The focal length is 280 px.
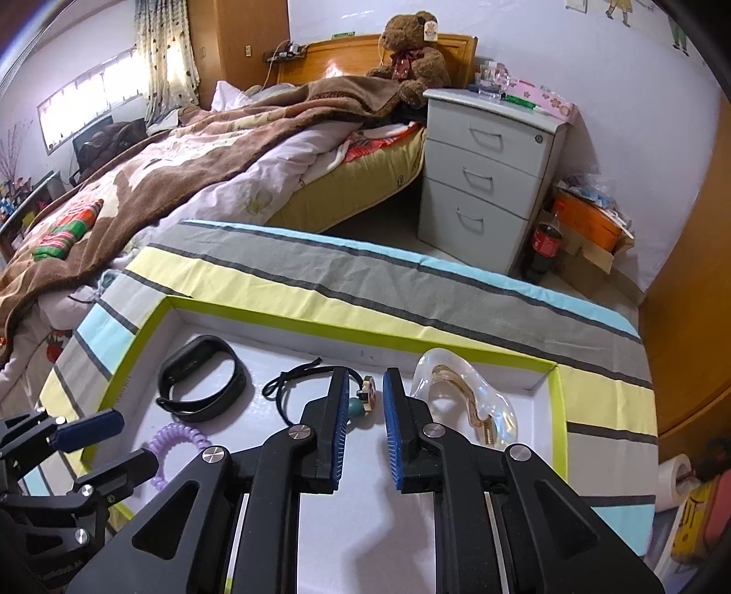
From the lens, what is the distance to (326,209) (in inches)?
27.81

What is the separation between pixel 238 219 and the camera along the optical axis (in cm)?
48.8

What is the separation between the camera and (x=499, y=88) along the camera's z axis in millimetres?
623

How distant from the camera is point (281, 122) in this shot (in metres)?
0.673

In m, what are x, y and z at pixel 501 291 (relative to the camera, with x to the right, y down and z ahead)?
(0.115, -0.013, 0.216)

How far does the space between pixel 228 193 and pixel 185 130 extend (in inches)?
46.02

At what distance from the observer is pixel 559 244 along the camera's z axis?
760mm

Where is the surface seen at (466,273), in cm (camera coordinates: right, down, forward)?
(8.8, -2.9, 22.9)

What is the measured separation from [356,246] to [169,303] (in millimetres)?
168

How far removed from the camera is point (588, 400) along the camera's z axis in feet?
0.487

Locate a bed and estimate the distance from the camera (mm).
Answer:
[183,182], 505 mm

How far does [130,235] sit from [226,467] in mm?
564

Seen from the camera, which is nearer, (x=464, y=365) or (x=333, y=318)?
(x=464, y=365)

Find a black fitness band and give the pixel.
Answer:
[200,384]

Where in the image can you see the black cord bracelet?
(293, 389)

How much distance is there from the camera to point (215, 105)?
4.284 feet

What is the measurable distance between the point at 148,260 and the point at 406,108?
90.7 cm

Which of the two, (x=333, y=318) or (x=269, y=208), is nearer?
(x=333, y=318)

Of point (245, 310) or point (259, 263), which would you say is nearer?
point (245, 310)

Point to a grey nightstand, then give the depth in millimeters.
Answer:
(488, 182), 716 millimeters

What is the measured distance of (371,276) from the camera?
0.751 feet
